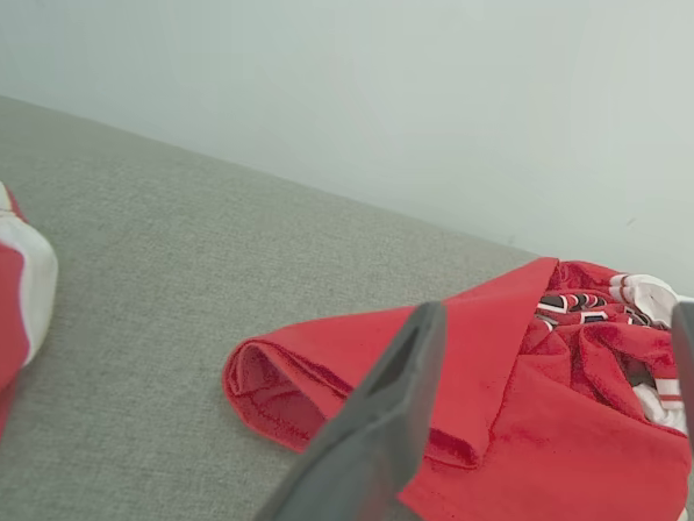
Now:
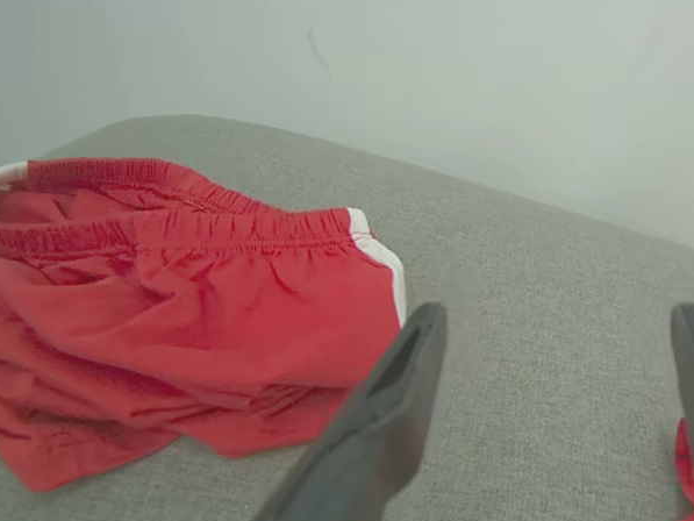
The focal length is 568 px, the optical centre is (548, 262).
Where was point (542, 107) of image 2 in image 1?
[327, 85]
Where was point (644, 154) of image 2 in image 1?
[444, 143]
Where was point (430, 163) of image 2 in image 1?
[193, 143]
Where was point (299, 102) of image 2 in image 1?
[16, 61]
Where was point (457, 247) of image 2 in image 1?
[175, 233]
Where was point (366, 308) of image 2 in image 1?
out of view
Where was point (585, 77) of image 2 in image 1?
[375, 55]
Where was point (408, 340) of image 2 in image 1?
on the gripper
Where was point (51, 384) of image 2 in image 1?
out of view
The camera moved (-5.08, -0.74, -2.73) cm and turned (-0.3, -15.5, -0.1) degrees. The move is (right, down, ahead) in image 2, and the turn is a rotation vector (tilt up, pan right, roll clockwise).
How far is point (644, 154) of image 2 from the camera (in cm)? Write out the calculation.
Same point in image 1: (444, 143)
Lens distortion: small
With the camera's turn undone = (444, 143) rotated by (0.3, 15.5, 0.1) degrees = (599, 141)
Shift in x = 599 − 644 = -45 px
Pixels from centre = 599 − 548 = 51 px
Depth = (focal length × move right − pixels from centre × move ahead) / shift = (568 × (-5.08) − 51 × (-2.73)) / (-45) = (-2885.44 − (-139.23)) / (-45) = -2746.21 / (-45) = 61.0 cm
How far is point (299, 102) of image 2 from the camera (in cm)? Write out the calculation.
Same point in image 1: (16, 61)
Lens distortion: too large to triangulate
Depth ≈ 59.2 cm
